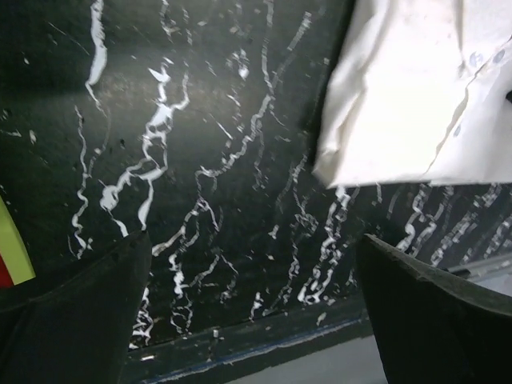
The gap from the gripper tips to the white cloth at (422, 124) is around 23.9 cm.
